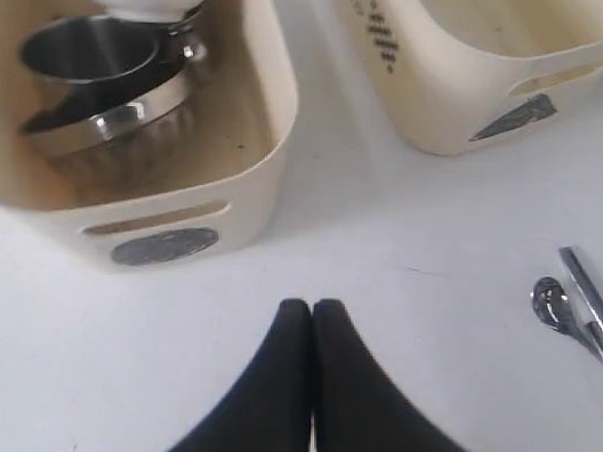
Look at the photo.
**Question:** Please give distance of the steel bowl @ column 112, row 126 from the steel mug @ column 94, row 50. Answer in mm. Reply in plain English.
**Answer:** A string stretched from the steel bowl @ column 112, row 126 to the steel mug @ column 94, row 50 would measure 76 millimetres.

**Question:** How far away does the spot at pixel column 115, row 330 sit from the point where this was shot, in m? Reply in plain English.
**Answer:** The spot at pixel column 115, row 330 is at a depth of 0.398 metres.

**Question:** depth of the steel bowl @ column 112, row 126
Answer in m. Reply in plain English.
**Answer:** From the viewpoint of this photo, the steel bowl @ column 112, row 126 is 0.332 metres away.

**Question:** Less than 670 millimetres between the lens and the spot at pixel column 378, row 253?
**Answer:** yes

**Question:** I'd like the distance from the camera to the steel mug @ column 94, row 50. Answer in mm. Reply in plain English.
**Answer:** The camera sees the steel mug @ column 94, row 50 at a depth of 372 millimetres.

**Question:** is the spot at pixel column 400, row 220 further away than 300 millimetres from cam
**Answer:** yes

